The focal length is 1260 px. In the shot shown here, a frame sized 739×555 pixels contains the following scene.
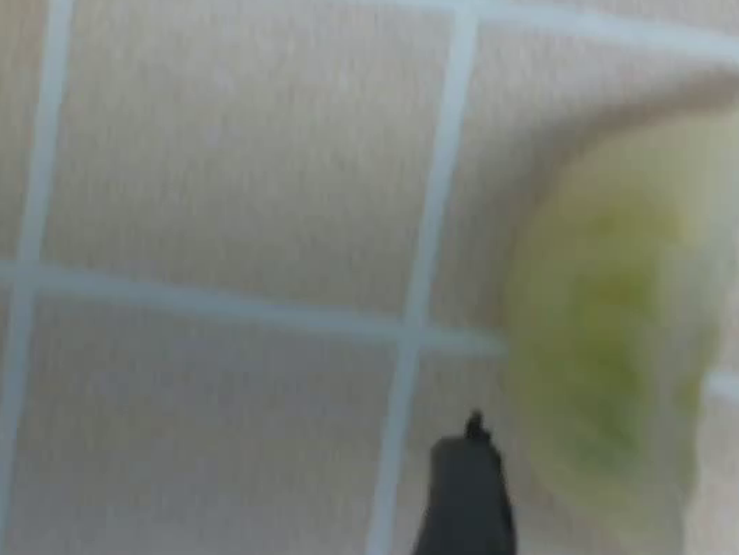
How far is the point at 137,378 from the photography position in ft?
0.559

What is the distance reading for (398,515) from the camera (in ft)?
0.579

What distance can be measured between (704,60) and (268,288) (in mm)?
65

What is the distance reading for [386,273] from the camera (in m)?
0.170

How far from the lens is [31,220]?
0.166 m

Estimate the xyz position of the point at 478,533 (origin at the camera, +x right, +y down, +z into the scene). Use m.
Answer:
(0.008, 0.019, 0.097)

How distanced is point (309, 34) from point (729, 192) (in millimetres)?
60

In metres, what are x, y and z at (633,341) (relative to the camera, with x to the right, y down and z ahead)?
(0.035, 0.008, 0.170)

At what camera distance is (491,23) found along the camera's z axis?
165 mm

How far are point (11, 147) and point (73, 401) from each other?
0.115ft

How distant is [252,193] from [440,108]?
2.7cm

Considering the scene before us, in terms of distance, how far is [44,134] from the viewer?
0.164m

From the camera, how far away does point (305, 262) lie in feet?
0.554

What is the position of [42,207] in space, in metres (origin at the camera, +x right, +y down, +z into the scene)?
(-0.043, -0.009, 0.165)

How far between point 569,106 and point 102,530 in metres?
0.085

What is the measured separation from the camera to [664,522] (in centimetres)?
17.9

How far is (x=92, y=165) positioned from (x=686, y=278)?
0.265ft

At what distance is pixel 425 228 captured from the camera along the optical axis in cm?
16.9
